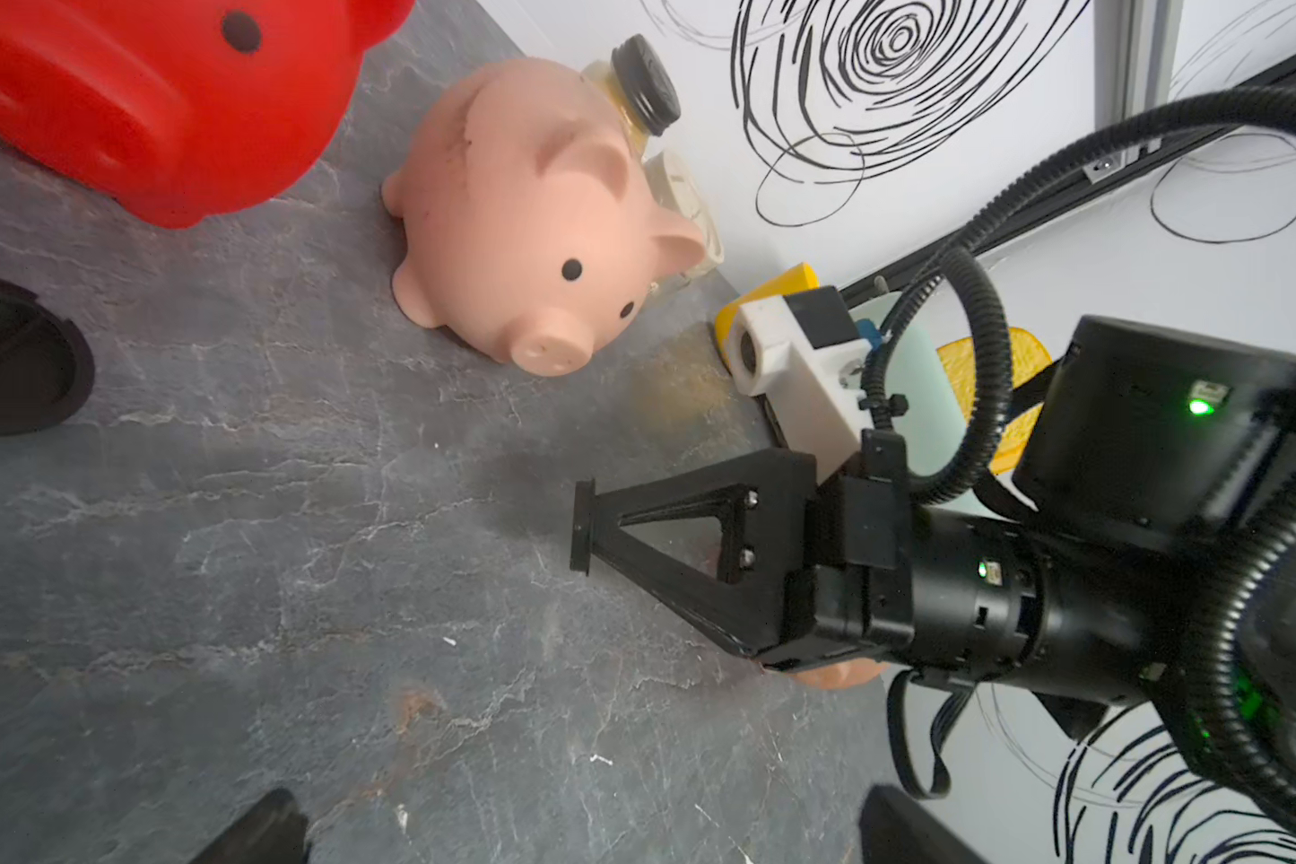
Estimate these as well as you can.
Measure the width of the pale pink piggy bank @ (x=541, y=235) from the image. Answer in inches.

about 4 inches

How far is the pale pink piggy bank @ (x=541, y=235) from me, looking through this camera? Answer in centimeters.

about 21 centimeters

